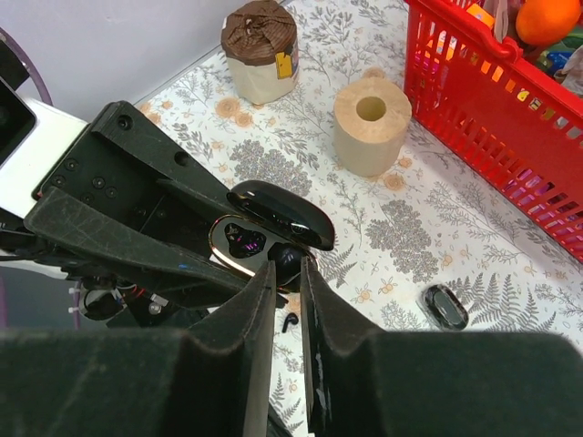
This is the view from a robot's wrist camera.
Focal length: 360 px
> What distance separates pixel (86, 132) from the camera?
Maybe 0.178m.
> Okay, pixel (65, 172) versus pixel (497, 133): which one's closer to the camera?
The nearer one is pixel (65, 172).
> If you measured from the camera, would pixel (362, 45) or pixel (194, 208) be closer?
Pixel (194, 208), I think.
